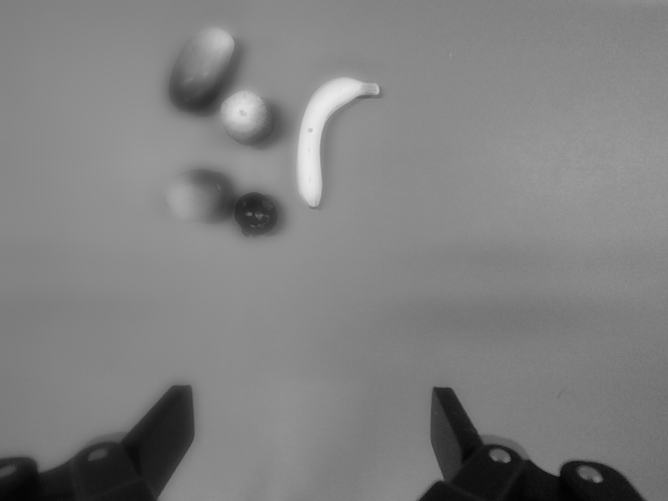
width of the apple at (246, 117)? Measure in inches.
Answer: 2.7
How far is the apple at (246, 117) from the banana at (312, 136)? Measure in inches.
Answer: 3.5
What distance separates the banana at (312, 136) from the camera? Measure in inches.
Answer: 21.6
